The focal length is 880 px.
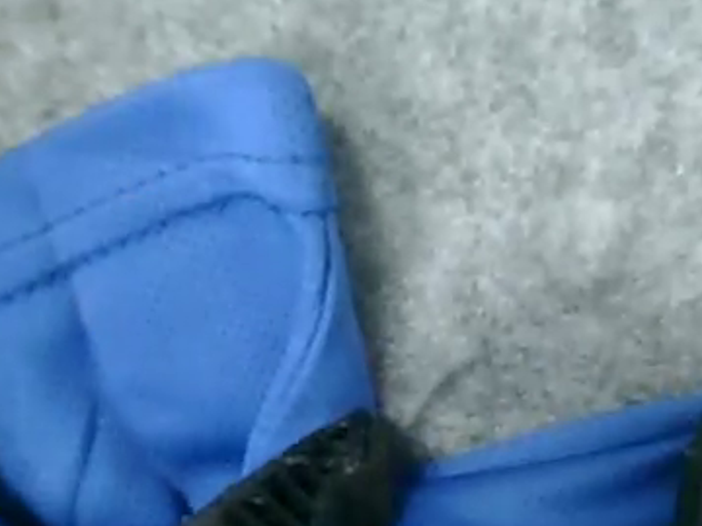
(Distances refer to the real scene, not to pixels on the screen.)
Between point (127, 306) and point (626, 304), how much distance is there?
0.065 meters

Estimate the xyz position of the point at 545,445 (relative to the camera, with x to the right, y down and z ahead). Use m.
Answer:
(0.027, 0.025, 0.119)

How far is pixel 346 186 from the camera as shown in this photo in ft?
0.380

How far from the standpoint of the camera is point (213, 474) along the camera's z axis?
123 mm

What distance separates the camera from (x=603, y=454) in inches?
4.55

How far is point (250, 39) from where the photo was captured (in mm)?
113

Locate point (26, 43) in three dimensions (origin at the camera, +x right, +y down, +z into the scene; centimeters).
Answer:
(-4.0, -2.7, 11.8)

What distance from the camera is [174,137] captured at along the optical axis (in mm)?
111

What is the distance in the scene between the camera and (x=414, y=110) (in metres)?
0.112

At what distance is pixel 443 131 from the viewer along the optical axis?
0.112 m

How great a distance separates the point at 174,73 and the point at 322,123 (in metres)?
0.019

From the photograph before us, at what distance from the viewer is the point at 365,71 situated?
4.39 inches

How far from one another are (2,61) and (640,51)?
3.12 inches

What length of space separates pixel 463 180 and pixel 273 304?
0.095 ft

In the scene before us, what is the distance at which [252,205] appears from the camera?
11.2 cm

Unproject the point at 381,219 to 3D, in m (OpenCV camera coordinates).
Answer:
(0.004, -0.006, 0.116)

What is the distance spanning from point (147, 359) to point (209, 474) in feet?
0.060
